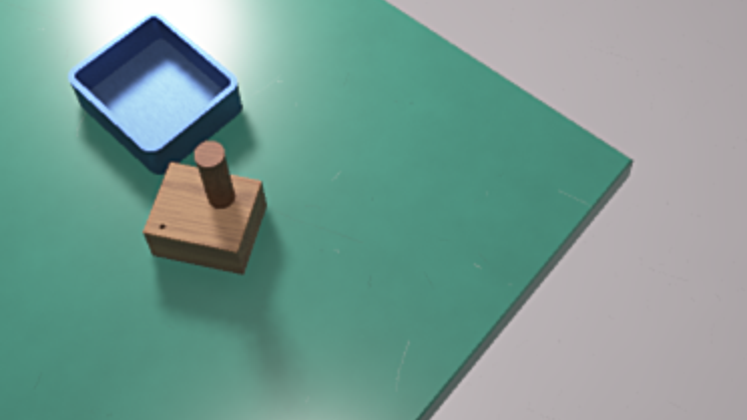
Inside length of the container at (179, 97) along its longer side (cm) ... 10.0
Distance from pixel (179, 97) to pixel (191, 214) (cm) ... 13.4
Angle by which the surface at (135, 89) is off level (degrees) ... 0
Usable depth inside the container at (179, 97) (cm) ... 3.2
